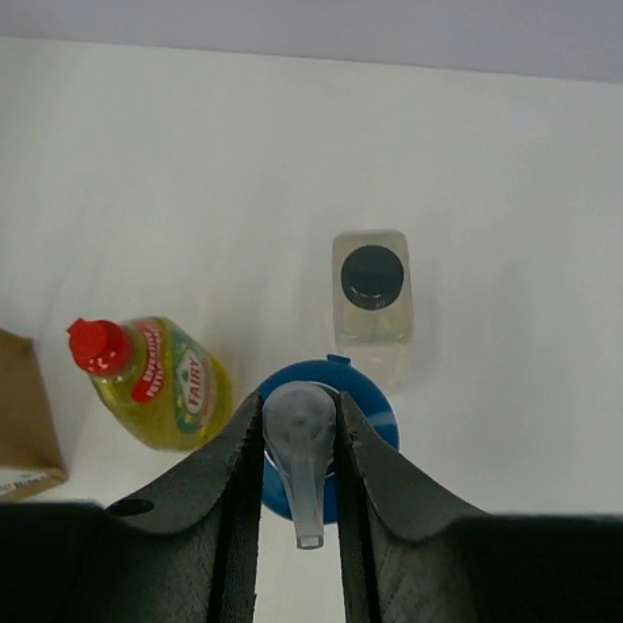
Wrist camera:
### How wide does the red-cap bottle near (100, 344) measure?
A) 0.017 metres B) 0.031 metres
B)

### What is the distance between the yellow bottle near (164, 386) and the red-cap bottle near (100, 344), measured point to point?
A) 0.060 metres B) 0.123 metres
A)

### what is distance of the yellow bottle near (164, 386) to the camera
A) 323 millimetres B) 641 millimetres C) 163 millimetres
A)

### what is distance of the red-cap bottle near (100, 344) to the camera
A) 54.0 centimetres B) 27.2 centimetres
B)

